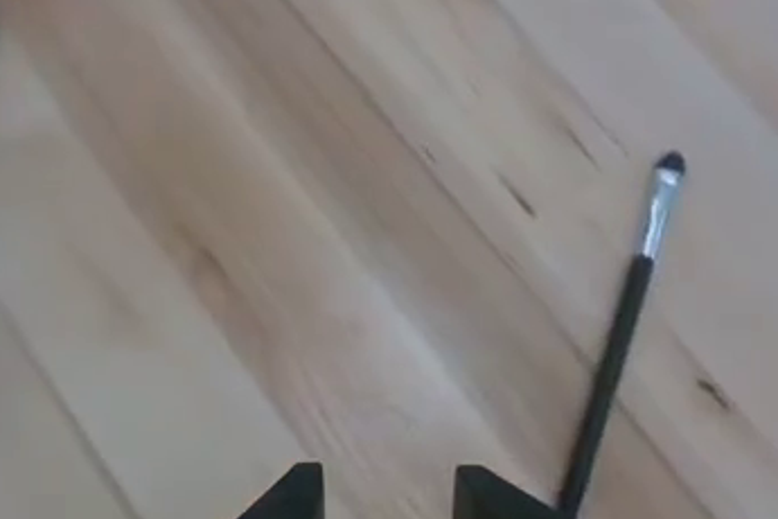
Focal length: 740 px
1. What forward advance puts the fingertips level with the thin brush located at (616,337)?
0.097 m
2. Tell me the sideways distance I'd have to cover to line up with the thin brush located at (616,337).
0.072 m to the right
